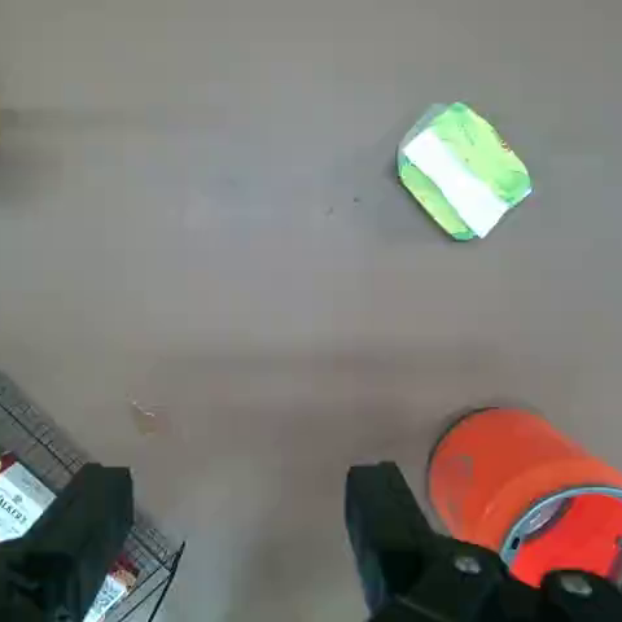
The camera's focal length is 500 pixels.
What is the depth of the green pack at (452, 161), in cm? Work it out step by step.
Actual size ≈ 14.1 cm
Edge pixels: (416, 123), (502, 214)
Apparent size = √((502 - 416)² + (214 - 123)²) = 125 px
Depth = focal length × actual size / apparent size = 500 × 14.1 / 125 = 56.4 cm
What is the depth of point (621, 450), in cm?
64.1
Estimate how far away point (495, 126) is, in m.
0.595
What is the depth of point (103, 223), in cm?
62.1
